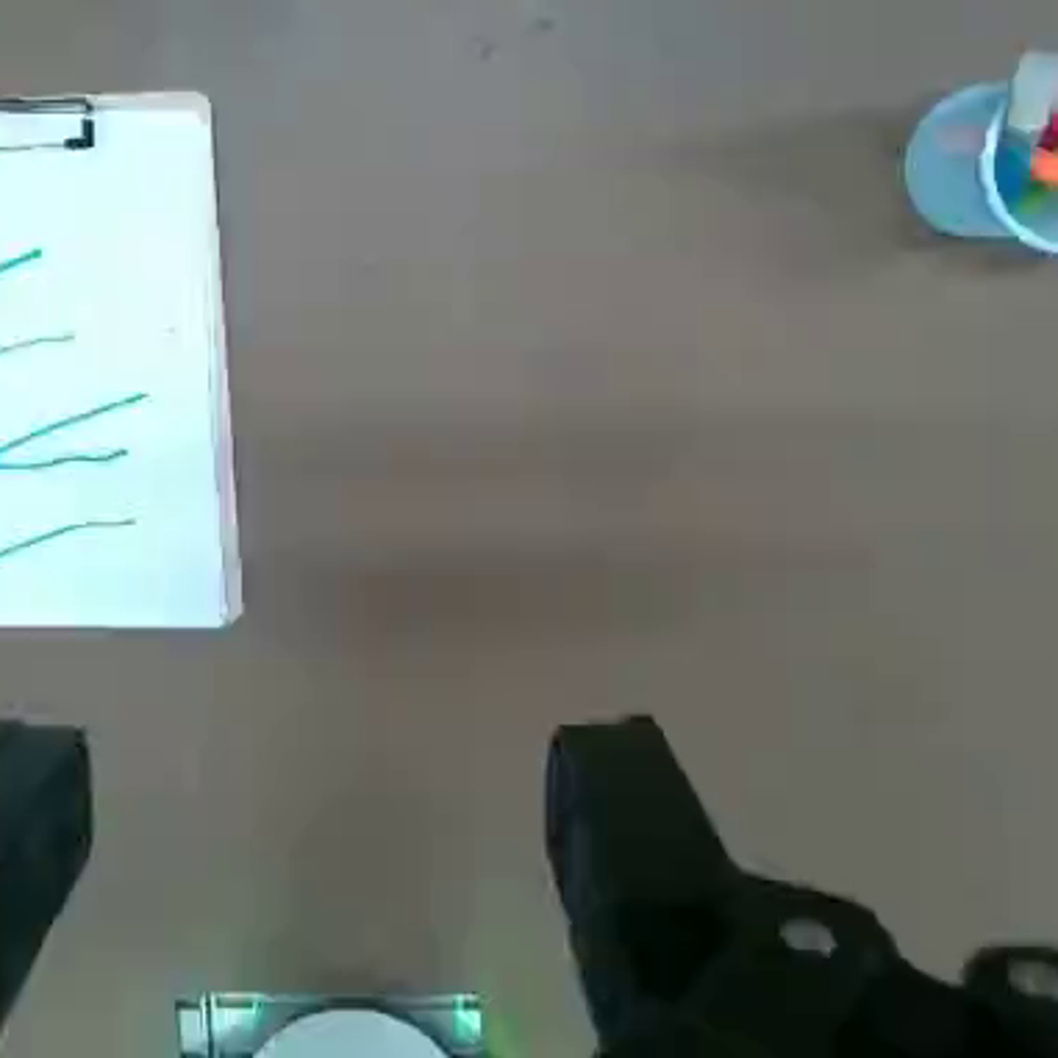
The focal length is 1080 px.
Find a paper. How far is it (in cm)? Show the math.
Location: (31, 292)
Edges: (17, 150), (47, 624)
Apparent size = √((47 - 17)² + (624 - 150)²) = 475 px
Real size ≈ 28.0 cm
Depth = focal length × real size / apparent size = 1080 × 28.0 / 475 = 63.7 cm
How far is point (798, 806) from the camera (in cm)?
66.0
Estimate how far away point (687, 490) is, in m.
0.62
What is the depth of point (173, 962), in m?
0.70
